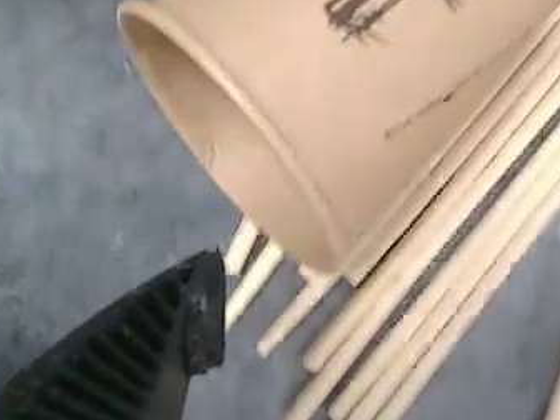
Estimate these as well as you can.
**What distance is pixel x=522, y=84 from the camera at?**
226 millimetres.

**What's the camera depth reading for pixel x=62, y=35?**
201 millimetres.

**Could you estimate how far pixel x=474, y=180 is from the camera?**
226 millimetres.

